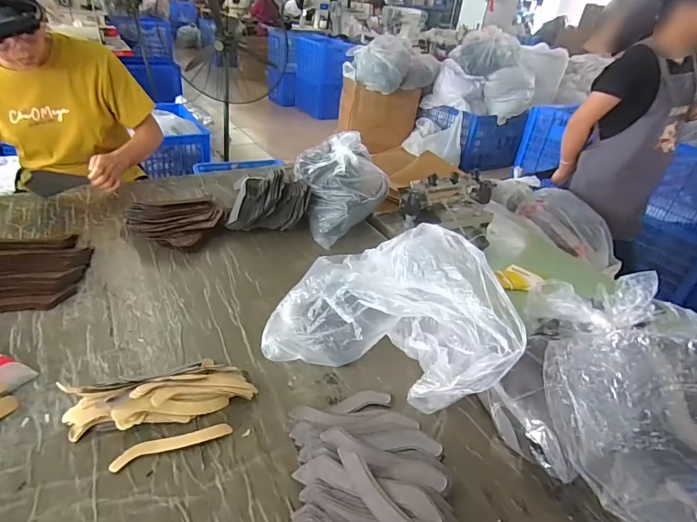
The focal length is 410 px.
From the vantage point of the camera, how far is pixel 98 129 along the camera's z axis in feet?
3.542

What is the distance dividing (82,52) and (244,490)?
1.116 metres

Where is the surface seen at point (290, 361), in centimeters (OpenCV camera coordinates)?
(-9.4, 16.2, 66.3)

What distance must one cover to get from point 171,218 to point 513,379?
0.768 m

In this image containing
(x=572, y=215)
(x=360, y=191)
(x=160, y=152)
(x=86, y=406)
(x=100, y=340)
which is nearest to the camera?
(x=86, y=406)

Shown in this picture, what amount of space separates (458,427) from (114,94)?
1135mm

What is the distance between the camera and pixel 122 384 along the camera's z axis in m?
0.537

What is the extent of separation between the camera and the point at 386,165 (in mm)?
1391

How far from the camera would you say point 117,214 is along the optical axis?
96.9 centimetres

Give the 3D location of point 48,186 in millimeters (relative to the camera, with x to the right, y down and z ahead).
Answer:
(-739, -183, 974)

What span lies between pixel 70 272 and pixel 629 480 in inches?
37.24

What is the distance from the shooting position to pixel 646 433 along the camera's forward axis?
519mm

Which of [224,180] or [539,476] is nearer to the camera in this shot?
[539,476]

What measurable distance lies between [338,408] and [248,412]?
0.128m

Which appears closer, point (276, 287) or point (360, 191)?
point (276, 287)

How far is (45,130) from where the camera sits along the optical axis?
1019mm

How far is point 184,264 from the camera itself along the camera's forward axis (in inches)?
33.30

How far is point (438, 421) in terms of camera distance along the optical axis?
0.598 m

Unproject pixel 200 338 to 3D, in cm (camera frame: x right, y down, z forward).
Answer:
(-24.9, 13.0, 68.3)

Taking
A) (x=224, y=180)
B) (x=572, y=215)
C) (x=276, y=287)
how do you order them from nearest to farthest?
(x=276, y=287) < (x=224, y=180) < (x=572, y=215)

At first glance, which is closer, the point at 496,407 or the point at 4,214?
the point at 496,407

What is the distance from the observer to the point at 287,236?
3.217ft

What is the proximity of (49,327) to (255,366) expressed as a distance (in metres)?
0.354
